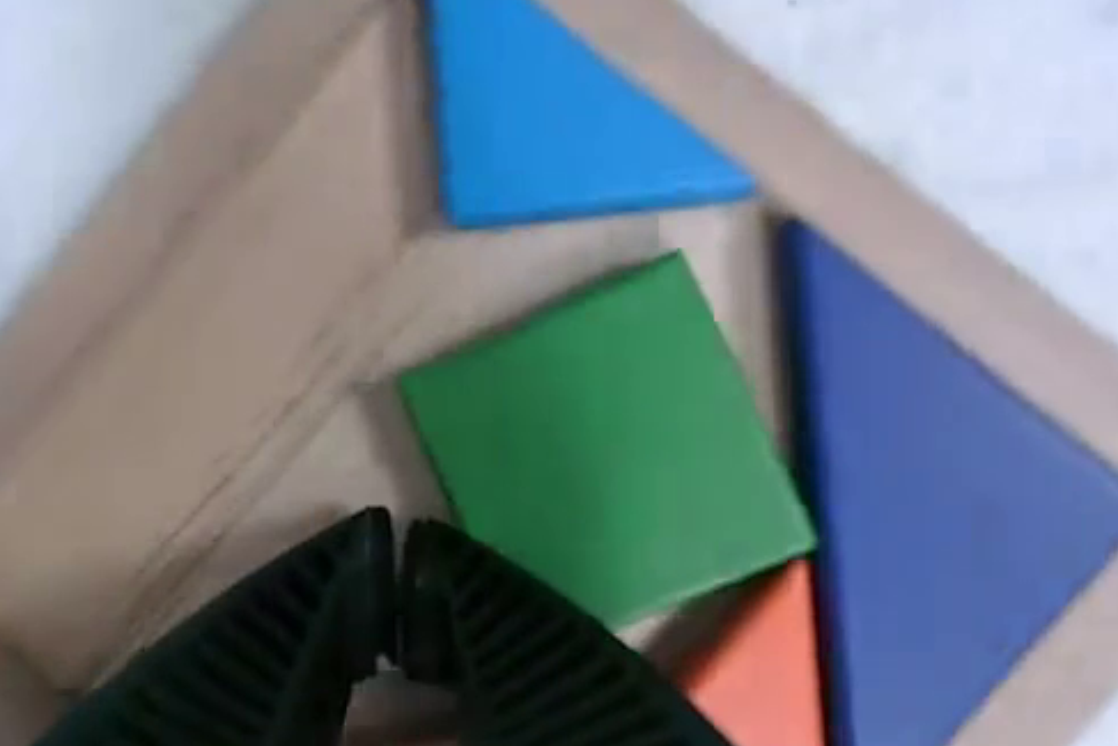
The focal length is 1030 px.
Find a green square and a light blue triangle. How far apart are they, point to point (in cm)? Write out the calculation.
Green square: pixel (595, 439), depth ≈ 12.2 cm
Light blue triangle: pixel (545, 131), depth ≈ 12.1 cm
Offset across the image ≈ 3.7 cm
Depth offset = 12.2 - 12.1 = 0.1 cm
Total distance = √(offset across the image² + depth offset²) = √(3.7² + 0.1²) = 3.7 cm
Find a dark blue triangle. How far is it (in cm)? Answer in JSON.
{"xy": [967, 519], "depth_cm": 11.9}
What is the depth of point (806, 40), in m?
0.127
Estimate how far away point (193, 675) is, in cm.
9.8
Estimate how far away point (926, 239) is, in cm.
11.9
